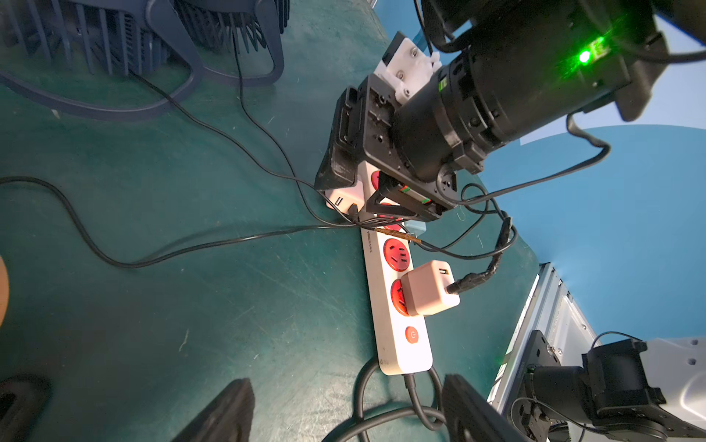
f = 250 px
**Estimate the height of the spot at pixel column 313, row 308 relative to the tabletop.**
0 centimetres.

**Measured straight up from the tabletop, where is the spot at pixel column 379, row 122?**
13 centimetres.

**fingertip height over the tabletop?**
13 centimetres.

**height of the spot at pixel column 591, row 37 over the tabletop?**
22 centimetres.

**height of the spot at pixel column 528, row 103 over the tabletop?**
19 centimetres.

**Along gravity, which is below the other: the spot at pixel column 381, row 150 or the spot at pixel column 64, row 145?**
The spot at pixel column 64, row 145.

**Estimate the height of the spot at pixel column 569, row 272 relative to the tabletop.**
3 centimetres.

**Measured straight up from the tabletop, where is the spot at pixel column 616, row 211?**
14 centimetres.

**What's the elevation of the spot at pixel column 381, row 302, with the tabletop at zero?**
2 centimetres.

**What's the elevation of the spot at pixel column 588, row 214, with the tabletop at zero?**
10 centimetres.

